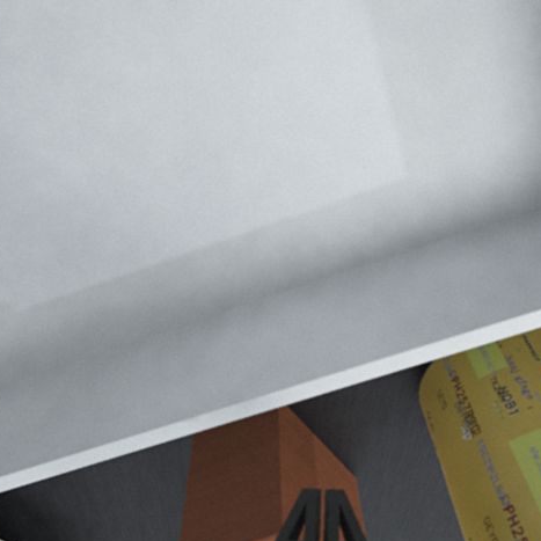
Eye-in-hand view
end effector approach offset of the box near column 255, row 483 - 4 cm
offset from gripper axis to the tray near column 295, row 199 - 1 cm left, 6 cm up
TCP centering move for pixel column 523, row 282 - 6 cm right, 4 cm up
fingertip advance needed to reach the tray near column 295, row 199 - 6 cm
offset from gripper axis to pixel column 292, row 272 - 1 cm left, 3 cm up
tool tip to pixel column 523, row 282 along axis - 4 cm
